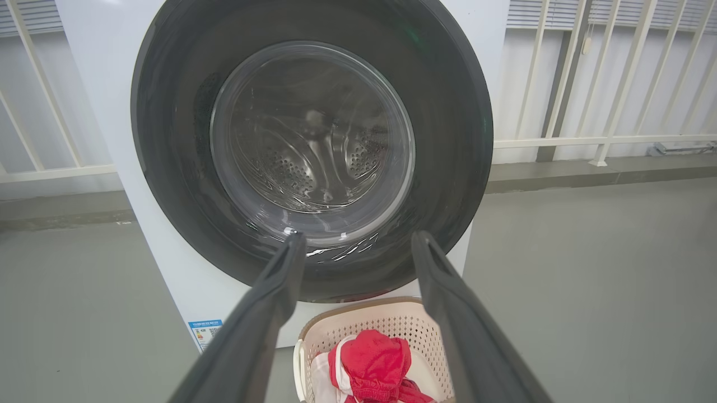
[request] Say whether the point at (265, 21) is located less than 20 cm from the camera that shot this.
[reply] No.
[request] please estimate depth for the point at (513, 220)
Reply in plain English.
[reply] The camera is 112.9 cm from the point at (513, 220).
[request] Estimate depth: the point at (489, 37). Reply in plain English.
[reply] Approximately 40.4 cm.
[request] Next: the point at (141, 281) or the point at (596, 299), which is closer to the camera? Reply in plain English.
[reply] The point at (596, 299) is nearer.
[request] Less than 56 cm from the camera: is that where the point at (597, 40) is?
[reply] No.
[request] Guess how far the point at (120, 274) is from the lens. Reply in plain English.
[reply] Approximately 90.5 cm.
